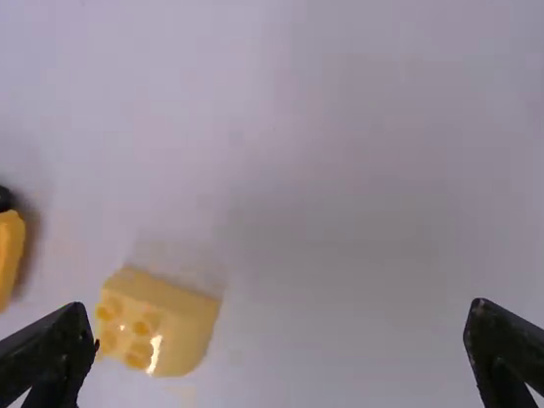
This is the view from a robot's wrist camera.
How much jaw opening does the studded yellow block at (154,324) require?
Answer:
49 millimetres
